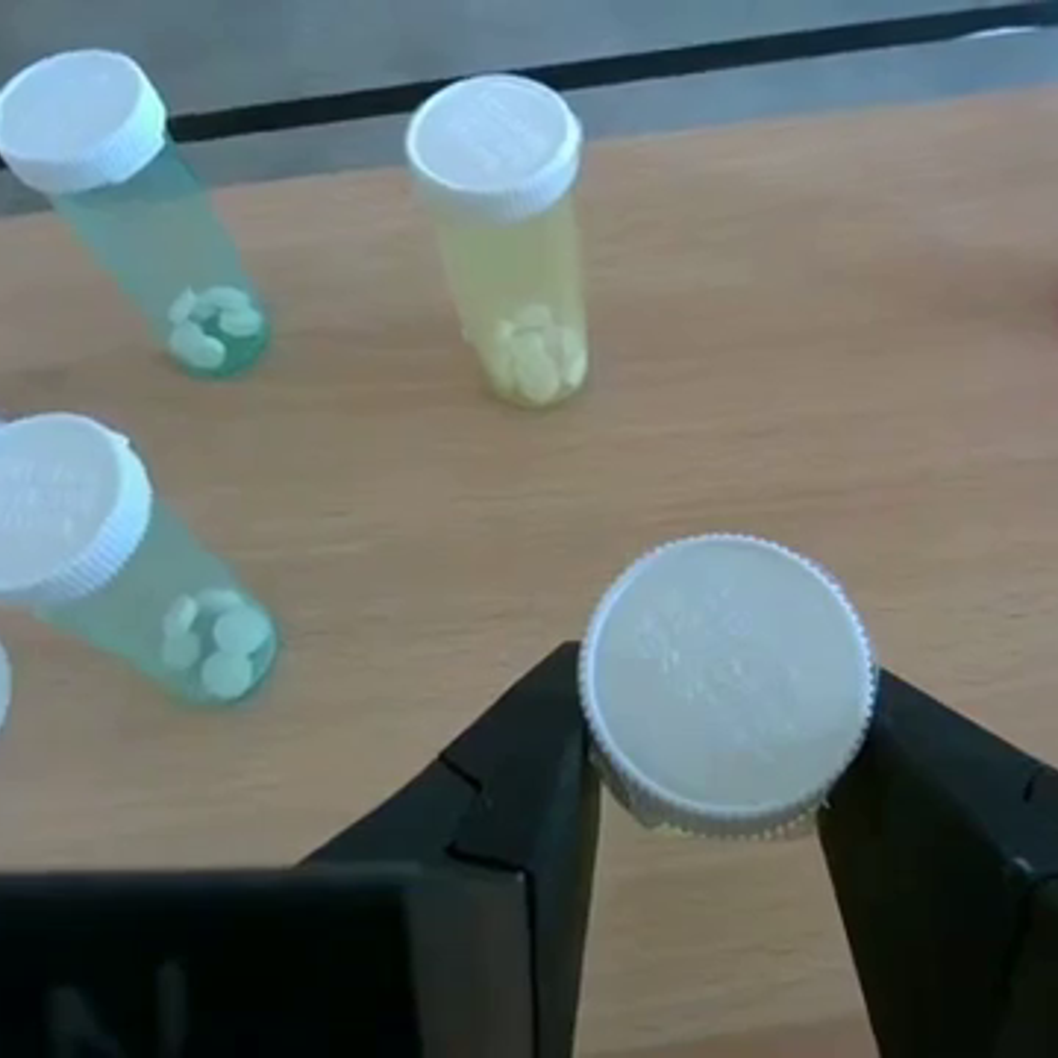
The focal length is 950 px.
Query: Pushed sideways the short way to the frame's border, which border does the white ribbed cap near column 77, row 113 hit, right or left?
Result: Left.
Query: The arm sets a ruler down so it separates the yellow bottle near column 498, row 136 from the white ribbed cap near column 77, row 113. Which side of the ruler is the white ribbed cap near column 77, row 113 on in the image, left or right?
Result: Left.
